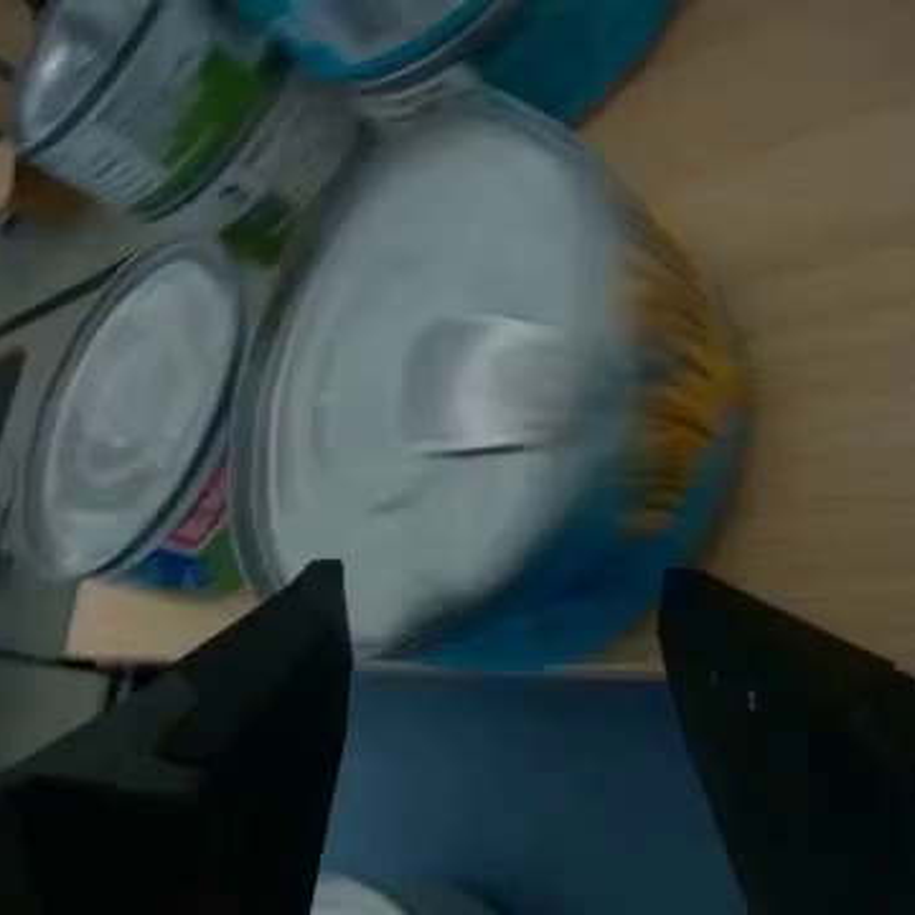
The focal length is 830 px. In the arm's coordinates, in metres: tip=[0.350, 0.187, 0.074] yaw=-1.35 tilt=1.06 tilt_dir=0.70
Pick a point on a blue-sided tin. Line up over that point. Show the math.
Blue-sided tin: at (481, 410)
Where the gripper would land: (523, 608)
Offset right in the image ≈ 0.002 m
Offset up in the image ≈ 0.026 m
Image right, in the arm's axes = (cos(yaw), sin(yaw)) = (cos(-1.35), sin(-1.35)) = (0.219, -0.976)
Image up, in the arm's axes = (-sin(yaw), cos(yaw)) = (0.976, 0.219)
Move = offset right * image right + offset up * image up = 0.002 * (0.219, -0.976) + 0.026 * (0.976, 0.219) = (0.026, 0.004) m
New position = tip + move = (0.350, 0.187) + (0.026, 0.004) = (0.376, 0.191) m
Distance to move = sqrt(0.026^2 + 0.004^2) = 0.026 m
Lined up before the move (within 0.02 m)? 0.026 >= 0.02, so no
